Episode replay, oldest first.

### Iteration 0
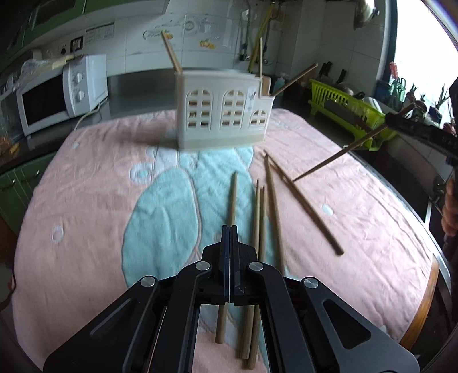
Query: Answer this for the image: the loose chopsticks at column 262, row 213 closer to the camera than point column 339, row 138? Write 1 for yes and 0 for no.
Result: 1
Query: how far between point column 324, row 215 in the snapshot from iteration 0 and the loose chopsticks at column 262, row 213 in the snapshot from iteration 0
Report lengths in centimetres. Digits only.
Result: 10.2

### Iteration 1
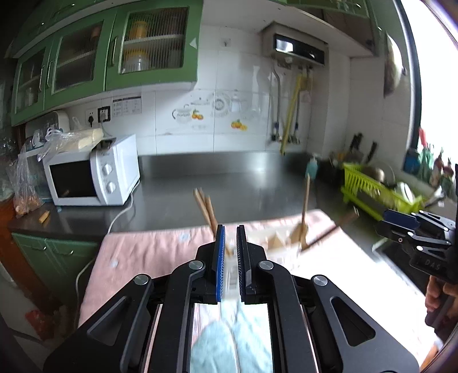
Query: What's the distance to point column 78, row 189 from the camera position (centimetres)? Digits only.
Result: 54.3
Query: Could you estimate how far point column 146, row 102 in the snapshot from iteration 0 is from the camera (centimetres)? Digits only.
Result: 59.7
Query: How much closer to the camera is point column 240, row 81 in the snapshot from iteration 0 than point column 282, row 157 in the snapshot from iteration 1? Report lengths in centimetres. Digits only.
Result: 85.4
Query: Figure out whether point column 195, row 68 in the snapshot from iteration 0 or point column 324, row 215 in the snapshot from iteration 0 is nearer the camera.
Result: point column 324, row 215 in the snapshot from iteration 0
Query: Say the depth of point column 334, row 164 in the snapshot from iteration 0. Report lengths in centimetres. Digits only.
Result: 36.4
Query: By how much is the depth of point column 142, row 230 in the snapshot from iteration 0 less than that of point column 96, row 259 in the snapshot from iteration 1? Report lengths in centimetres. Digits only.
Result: 16.9
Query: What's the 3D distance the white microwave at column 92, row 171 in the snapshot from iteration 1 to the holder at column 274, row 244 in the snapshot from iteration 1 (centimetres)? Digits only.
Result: 66.2
